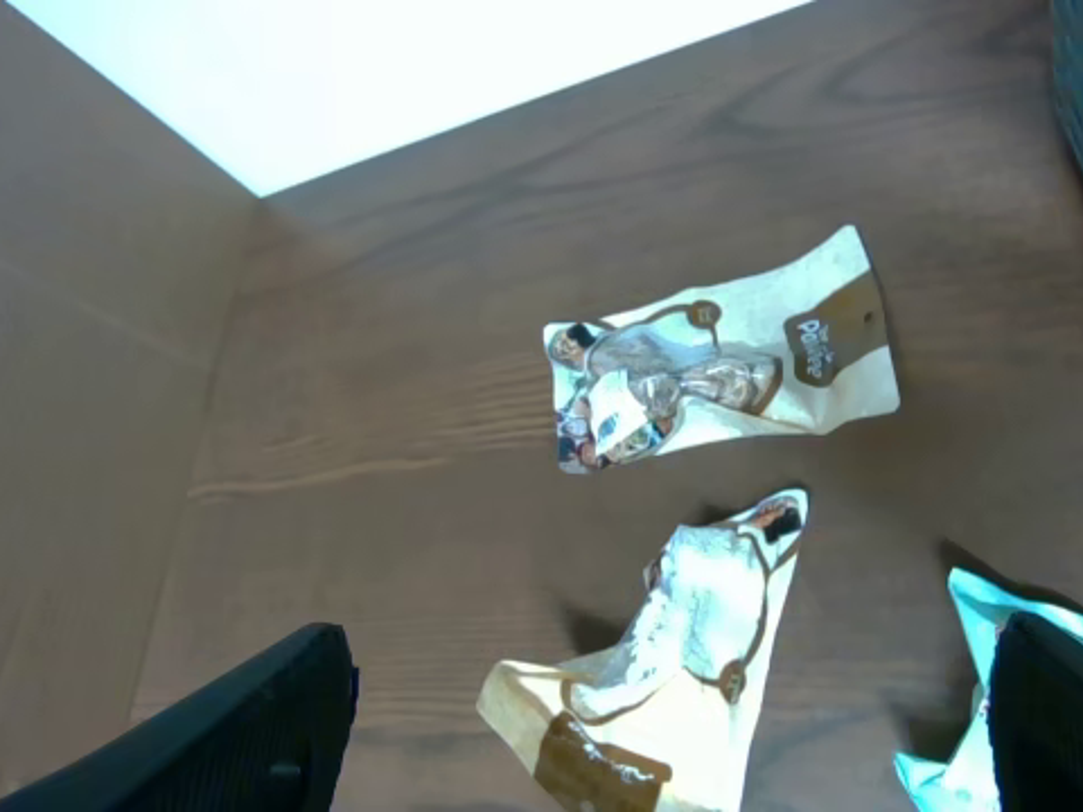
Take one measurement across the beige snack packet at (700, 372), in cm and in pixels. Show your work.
Real size ~ 21.5 cm
Edge pixels: (557, 419), (884, 314)
Apparent size = sqrt((884 - 557)**2 + (419 - 314)**2) = 343 px
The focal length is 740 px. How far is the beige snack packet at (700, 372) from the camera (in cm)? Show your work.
Depth = focal length * real size / apparent size = 740 * 21.5 / 343 = 46.4 cm
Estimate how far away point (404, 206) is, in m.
0.696
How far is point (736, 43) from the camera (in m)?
0.606
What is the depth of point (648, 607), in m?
0.380
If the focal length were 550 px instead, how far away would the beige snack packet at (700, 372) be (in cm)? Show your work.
Depth = focal length * real size / apparent size = 550 * 21.5 / 343 = 34.5 cm
